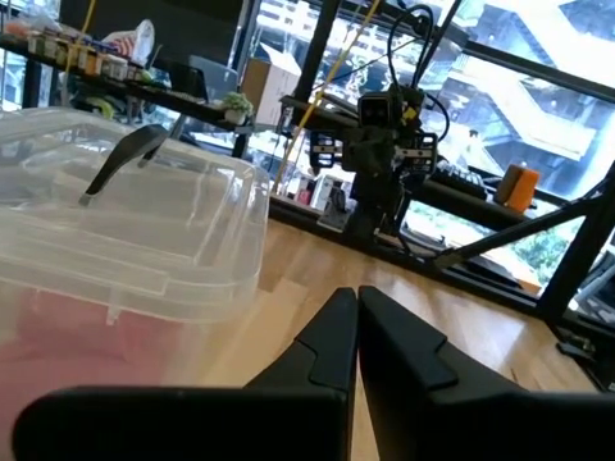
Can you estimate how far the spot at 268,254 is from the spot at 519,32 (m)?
2.559
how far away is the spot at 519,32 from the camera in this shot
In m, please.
2.431
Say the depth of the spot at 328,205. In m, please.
0.791
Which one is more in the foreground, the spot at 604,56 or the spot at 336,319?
spot at 336,319
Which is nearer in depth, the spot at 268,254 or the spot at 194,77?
spot at 268,254
